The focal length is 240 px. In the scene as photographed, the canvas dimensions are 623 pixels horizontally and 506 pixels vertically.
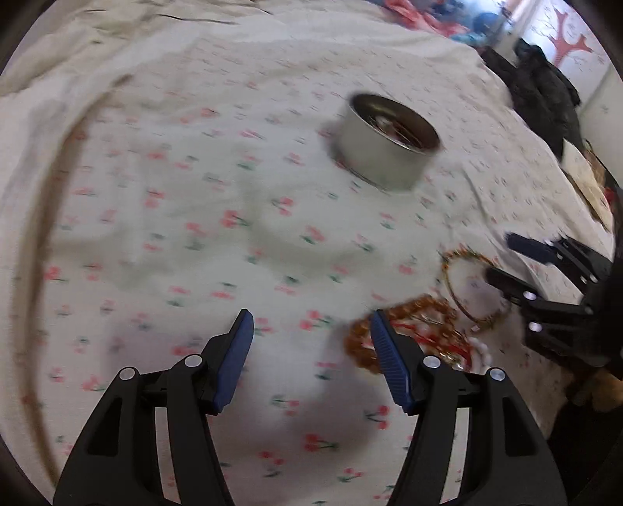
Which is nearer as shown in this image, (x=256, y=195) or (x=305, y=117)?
(x=256, y=195)

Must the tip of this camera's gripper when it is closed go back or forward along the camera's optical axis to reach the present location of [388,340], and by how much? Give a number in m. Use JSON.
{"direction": "back", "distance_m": 0.040}

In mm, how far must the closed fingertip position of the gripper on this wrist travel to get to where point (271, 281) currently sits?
35

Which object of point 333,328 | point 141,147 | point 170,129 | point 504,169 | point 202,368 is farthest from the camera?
point 504,169

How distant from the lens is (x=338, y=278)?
0.506 feet

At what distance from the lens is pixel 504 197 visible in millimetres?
239

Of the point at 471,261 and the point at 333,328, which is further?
the point at 471,261

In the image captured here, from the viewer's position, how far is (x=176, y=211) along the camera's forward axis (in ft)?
0.479

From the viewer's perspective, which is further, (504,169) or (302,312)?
(504,169)

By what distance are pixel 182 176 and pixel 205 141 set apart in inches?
1.35

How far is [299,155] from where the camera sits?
7.26 inches

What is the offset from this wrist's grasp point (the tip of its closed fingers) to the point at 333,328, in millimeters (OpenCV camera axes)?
(14, 9, 6)

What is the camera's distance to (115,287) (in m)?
0.124

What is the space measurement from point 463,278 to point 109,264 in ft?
0.913

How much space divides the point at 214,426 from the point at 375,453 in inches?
3.56

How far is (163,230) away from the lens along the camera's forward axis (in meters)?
0.141

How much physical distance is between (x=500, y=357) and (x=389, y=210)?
15.9 centimetres

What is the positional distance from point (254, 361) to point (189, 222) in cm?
9.8

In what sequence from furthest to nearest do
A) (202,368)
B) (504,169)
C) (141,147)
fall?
(504,169), (141,147), (202,368)

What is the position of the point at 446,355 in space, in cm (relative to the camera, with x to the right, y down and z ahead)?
(9.3, 6.9, 13.4)

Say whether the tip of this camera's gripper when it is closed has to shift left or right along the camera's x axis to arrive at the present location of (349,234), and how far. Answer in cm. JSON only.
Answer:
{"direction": "right", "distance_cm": 2.8}

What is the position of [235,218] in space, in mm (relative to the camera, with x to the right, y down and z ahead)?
(-50, -23, 155)

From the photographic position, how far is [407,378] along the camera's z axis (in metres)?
0.069

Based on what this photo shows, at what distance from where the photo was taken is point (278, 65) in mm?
253

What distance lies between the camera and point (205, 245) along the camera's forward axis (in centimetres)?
14.7

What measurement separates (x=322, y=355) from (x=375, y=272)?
0.067 meters

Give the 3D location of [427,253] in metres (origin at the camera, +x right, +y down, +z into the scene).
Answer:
(0.094, 0.000, 0.175)
